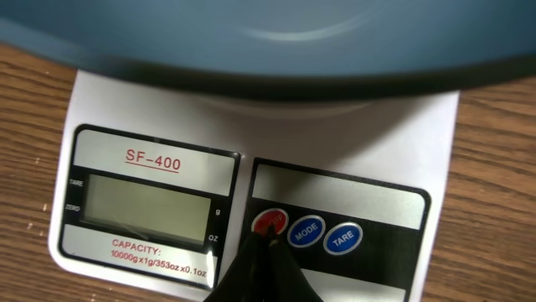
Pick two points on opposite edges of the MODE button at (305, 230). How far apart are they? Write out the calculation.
Actual size ~ 1.1 cm
Endpoints: (298, 219), (313, 242)
Size in the image = sqrt((313 - 298)**2 + (242 - 219)**2) = 27 px
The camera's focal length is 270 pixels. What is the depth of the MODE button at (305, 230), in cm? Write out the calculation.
Depth = focal length * actual size / size in the image = 270 * 1.1 / 27 = 11.0 cm
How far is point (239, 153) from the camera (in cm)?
10.5
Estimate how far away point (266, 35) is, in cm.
10.3
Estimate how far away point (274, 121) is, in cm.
10.5
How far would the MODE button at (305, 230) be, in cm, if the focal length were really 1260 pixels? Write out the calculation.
Depth = focal length * actual size / size in the image = 1260 * 1.1 / 27 = 51.3 cm
